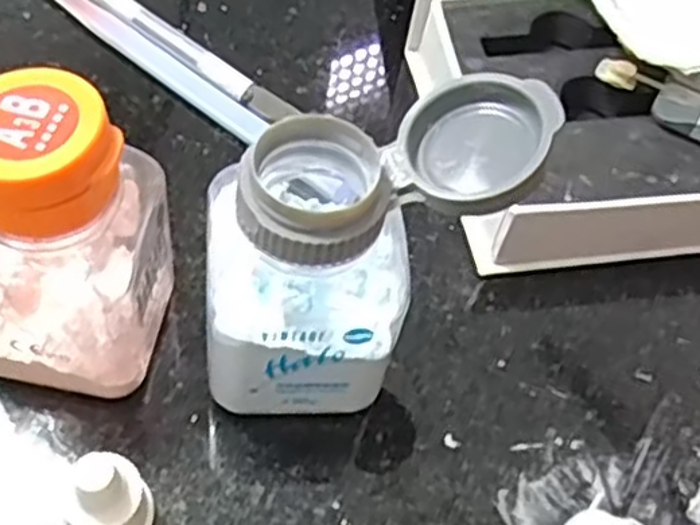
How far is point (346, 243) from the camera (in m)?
0.17
